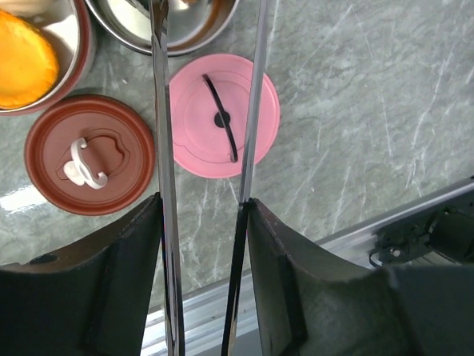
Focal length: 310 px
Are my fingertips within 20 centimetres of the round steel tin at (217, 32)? Yes.
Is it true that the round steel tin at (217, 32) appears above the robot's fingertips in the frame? Yes.
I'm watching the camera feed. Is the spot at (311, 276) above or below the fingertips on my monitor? Below.
